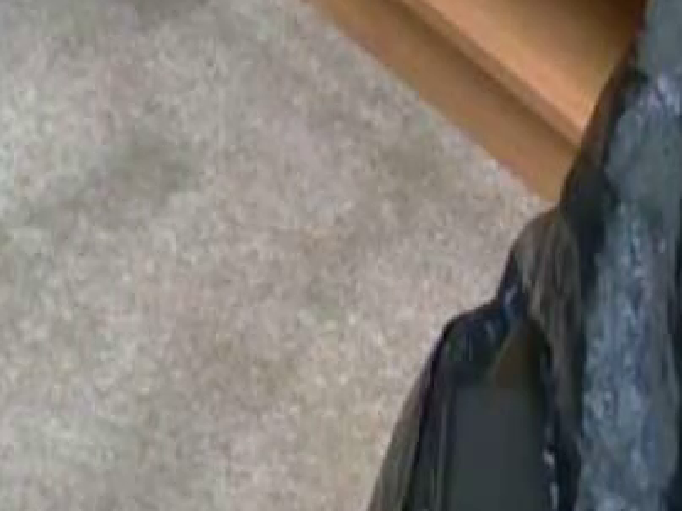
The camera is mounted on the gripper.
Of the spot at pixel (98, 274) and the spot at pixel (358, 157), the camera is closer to the spot at pixel (98, 274).
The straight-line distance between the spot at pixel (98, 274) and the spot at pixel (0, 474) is 116 millimetres.
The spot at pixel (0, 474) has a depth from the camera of 433 millimetres.
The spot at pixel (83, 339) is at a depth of 492 millimetres.
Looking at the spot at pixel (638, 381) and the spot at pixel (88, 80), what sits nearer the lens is the spot at pixel (638, 381).
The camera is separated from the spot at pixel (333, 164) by 633 millimetres.
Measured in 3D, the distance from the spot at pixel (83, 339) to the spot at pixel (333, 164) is 215 millimetres.
